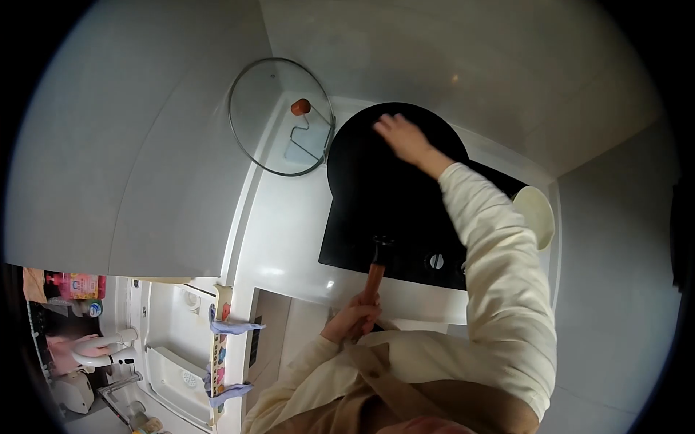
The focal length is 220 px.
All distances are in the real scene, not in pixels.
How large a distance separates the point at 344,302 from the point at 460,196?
364mm

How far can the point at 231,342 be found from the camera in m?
0.501

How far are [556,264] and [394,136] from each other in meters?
0.802

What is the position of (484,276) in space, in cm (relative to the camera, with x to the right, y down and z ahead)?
(20.0, 8.3, 27.3)

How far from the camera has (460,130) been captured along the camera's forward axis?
60.1 cm

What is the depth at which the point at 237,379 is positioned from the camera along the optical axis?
0.463 m

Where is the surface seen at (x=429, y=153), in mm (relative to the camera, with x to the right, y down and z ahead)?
(153, -121, 389)

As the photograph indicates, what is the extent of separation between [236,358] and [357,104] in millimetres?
851

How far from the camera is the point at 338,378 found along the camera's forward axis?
27.6 cm

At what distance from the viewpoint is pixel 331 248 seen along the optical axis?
560 millimetres

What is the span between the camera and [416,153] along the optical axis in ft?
1.295

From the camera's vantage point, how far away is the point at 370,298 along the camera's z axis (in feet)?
1.420

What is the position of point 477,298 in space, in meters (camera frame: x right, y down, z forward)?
(0.190, 0.116, 0.272)

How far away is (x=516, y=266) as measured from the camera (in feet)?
0.747

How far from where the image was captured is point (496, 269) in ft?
0.844
